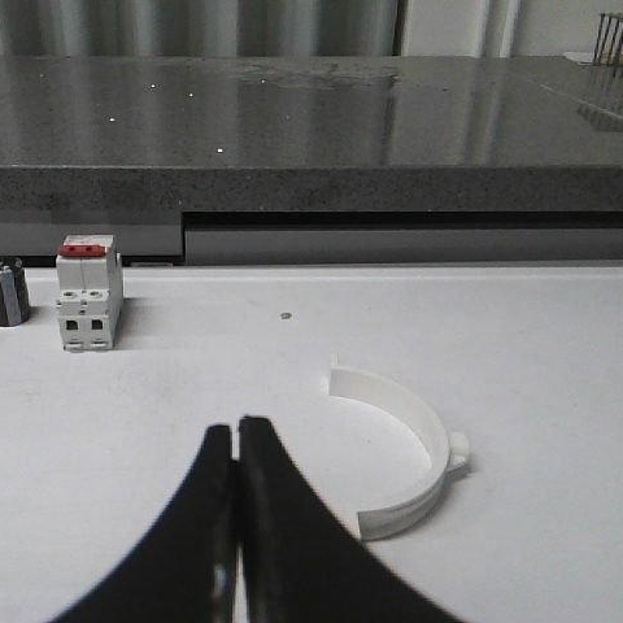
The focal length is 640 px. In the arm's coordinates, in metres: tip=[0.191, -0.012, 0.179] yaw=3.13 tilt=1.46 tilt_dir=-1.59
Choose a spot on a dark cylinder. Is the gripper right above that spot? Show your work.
Dark cylinder: at (4, 275)
Going straight down, the gripper lands: below the image
Error right in the image ≈ -0.173 m
Error up in the image ≈ 0.342 m
Image right, in the arm's axes = (cos(yaw), sin(yaw)) = (cos(3.13), sin(3.13)) = (-1.000, 0.012)
Image up, in the arm's axes = (-sin(yaw), cos(yaw)) = (-0.012, -1.000)
Move = error right × image right + error up × image up = -0.173 × (-1.000, 0.012) + 0.342 × (-0.012, -1.000) = (0.169, -0.344) m
Goal = tip + move = (0.191, -0.012) + (0.169, -0.344) = (0.360, -0.356) m
Distance to move = √(0.169² + (-0.344)²) = 0.383 m
Lined up (within 0.02 m)? 0.383 ≥ 0.02, so no
